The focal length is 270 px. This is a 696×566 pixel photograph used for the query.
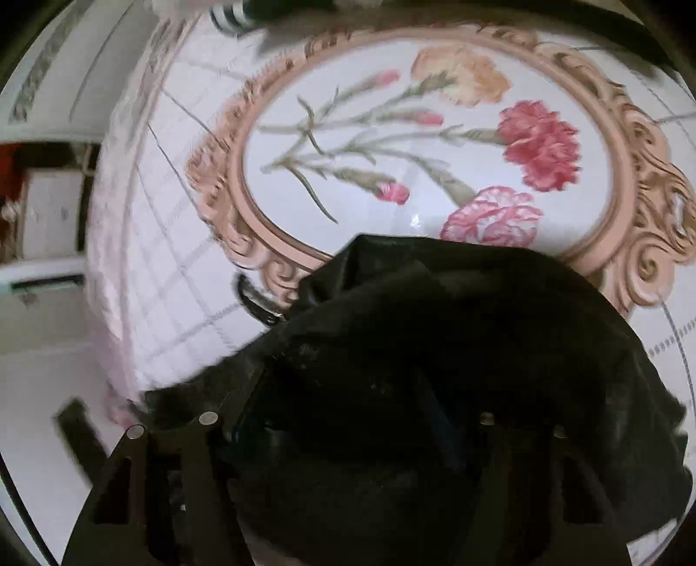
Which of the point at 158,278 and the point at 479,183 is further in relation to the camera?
the point at 158,278

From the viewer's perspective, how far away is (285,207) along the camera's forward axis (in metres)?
0.165

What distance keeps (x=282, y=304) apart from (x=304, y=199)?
0.071 m

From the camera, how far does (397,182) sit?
13.0 cm

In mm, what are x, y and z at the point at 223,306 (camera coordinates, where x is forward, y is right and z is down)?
(204, -99, 8)

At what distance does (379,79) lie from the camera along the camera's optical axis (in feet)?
0.410

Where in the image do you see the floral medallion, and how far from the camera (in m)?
[435,144], 0.118 m

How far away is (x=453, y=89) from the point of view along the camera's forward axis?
0.107 m

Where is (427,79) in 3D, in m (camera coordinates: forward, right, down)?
(0.112, 0.048, -0.126)

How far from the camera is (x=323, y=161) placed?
0.149m

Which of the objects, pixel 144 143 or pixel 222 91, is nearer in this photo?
pixel 222 91

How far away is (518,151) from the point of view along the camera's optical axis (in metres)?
0.099

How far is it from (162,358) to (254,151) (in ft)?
0.893

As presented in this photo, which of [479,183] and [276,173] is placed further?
[276,173]

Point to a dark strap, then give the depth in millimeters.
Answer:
(257, 305), 185 millimeters

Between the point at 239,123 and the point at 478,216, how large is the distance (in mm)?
200

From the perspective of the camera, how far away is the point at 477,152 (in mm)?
109

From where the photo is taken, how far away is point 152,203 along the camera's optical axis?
267 mm

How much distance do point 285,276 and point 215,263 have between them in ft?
0.254
